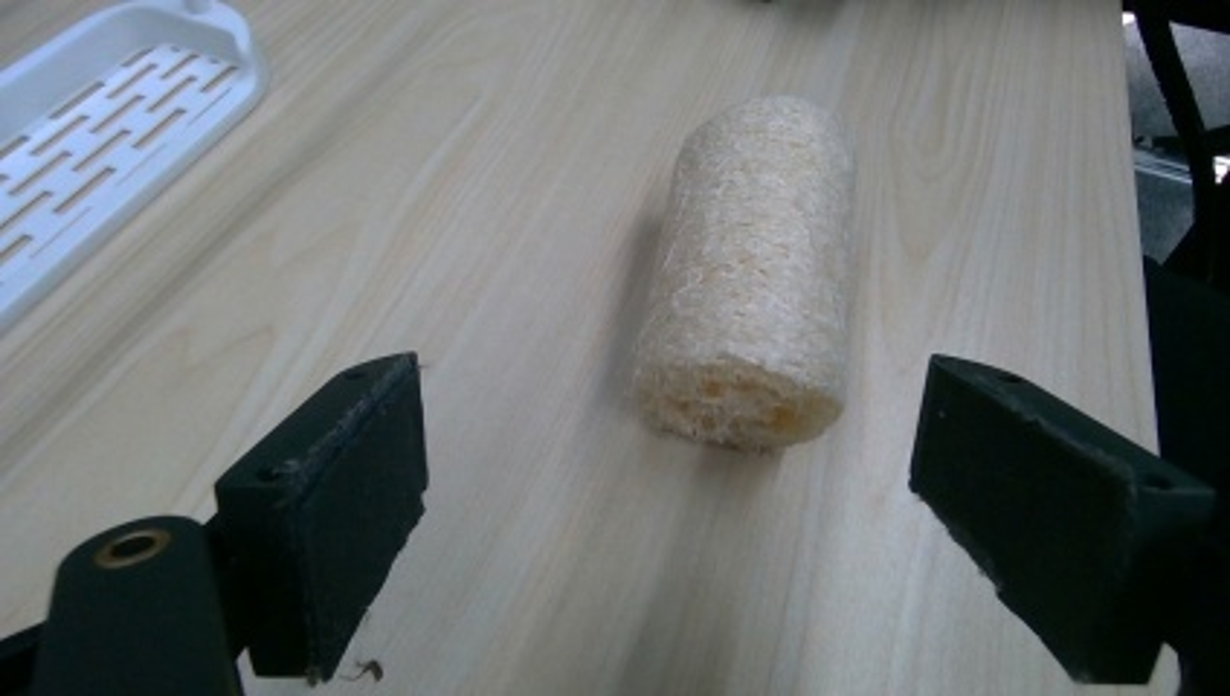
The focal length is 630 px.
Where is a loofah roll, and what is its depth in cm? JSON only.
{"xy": [741, 346], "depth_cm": 12.2}
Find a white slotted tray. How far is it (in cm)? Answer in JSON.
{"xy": [129, 94], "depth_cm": 22.2}
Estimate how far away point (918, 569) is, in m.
0.148
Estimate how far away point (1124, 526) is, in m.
0.063
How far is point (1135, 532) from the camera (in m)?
0.063
